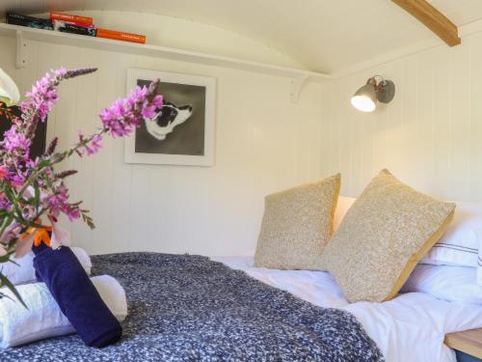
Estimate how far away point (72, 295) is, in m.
0.912
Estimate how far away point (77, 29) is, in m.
2.408
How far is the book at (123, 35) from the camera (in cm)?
251.6
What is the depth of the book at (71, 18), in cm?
241.2
